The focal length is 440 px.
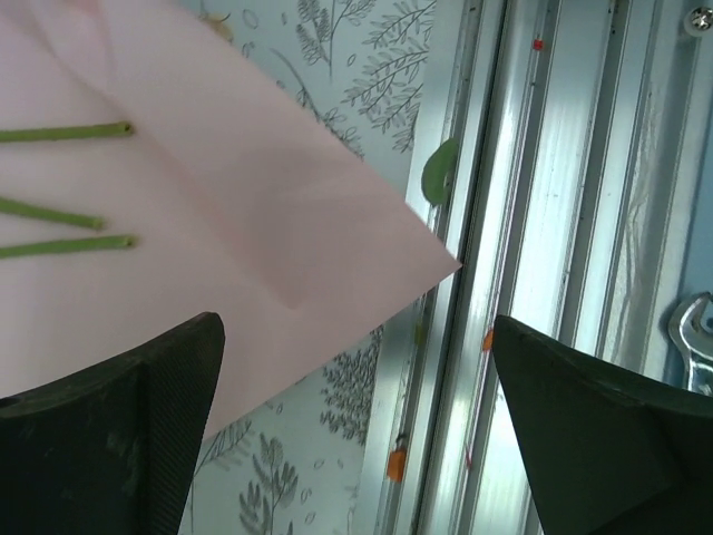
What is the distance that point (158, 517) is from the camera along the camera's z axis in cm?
10.2

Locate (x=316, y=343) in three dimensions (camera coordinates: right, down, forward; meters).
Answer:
(-0.016, 0.034, 0.195)

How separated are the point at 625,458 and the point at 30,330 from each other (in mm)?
235

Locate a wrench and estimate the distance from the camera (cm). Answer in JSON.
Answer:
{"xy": [696, 334], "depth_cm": 18.1}

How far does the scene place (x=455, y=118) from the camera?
0.642 feet

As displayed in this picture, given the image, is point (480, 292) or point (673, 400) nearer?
point (673, 400)

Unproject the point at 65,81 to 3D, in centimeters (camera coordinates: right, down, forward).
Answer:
(-13.4, -8.7, 20.2)

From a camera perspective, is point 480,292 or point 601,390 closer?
point 601,390

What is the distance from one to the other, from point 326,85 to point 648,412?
6.91 inches

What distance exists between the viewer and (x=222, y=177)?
7.64 inches

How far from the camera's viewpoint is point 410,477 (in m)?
0.195

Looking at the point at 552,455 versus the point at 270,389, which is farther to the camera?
the point at 270,389

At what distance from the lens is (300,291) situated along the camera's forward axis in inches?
7.70

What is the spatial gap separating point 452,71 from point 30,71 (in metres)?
0.196

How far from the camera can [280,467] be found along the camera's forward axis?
19.6cm

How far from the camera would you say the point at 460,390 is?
0.634 ft

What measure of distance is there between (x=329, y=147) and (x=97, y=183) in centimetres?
11.0

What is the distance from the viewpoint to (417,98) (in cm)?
19.4
